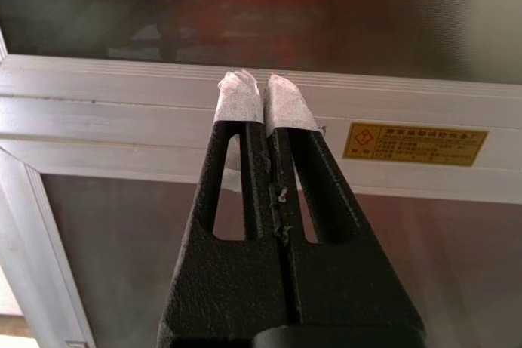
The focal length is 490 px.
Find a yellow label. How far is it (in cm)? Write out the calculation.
Position in the image: (416, 143)
Opposite edges: (347, 140), (480, 148)
Size in pixels = sqrt((480 - 347)**2 + (148 - 140)**2) = 133 px
True size ~ 9.2 cm
Distance from the camera = focal length * true size / size in pixels = 490 * 9.2 / 133 = 33.9 cm
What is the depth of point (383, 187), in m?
0.370
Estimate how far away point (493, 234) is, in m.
0.396
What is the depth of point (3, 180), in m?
0.399
